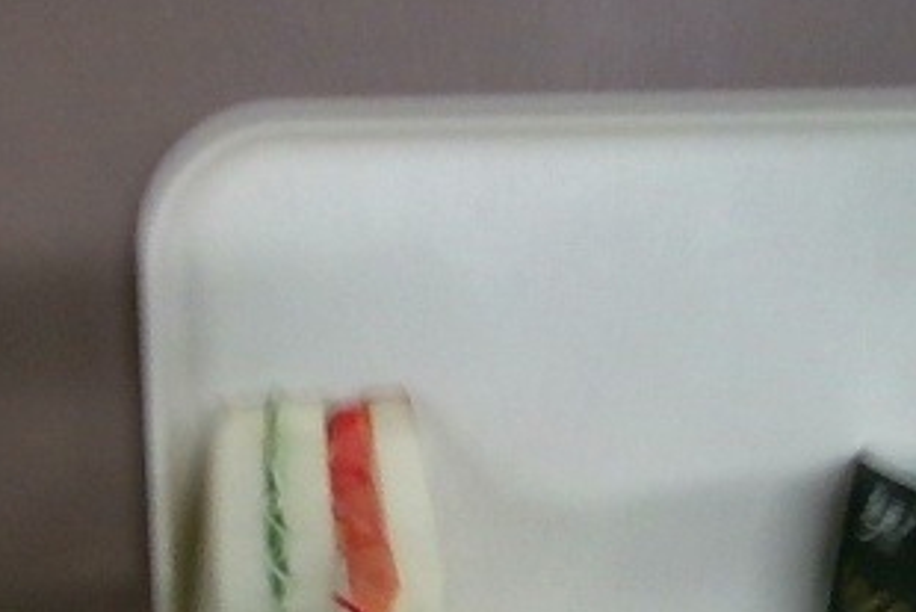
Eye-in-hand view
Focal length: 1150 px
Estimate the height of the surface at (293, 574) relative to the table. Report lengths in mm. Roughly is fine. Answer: Approx. 56 mm.
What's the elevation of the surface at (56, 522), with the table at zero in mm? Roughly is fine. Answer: Approx. 0 mm.
